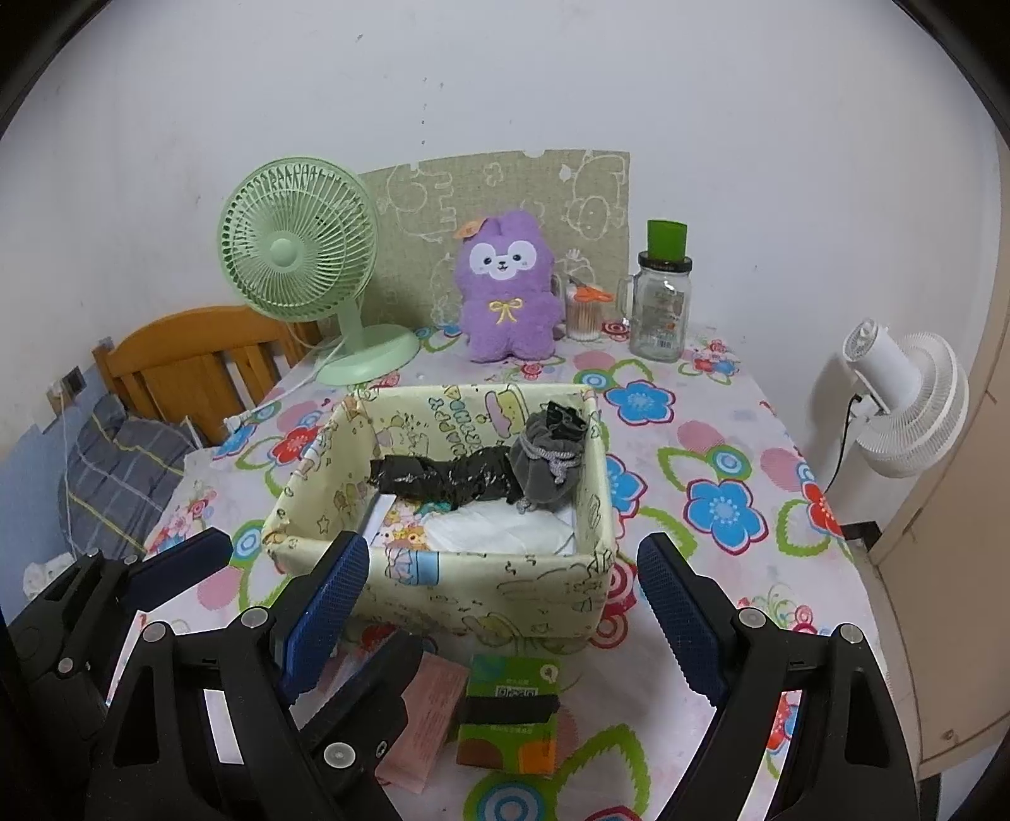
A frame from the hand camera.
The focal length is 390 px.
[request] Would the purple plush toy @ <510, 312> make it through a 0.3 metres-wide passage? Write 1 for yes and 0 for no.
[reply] 1
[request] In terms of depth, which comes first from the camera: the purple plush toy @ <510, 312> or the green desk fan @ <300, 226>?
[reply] The green desk fan.
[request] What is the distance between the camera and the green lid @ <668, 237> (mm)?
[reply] 399 millimetres.
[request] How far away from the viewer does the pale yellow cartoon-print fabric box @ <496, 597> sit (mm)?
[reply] 187 millimetres.
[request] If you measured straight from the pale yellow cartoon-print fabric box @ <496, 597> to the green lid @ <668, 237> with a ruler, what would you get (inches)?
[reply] 17.1 inches.
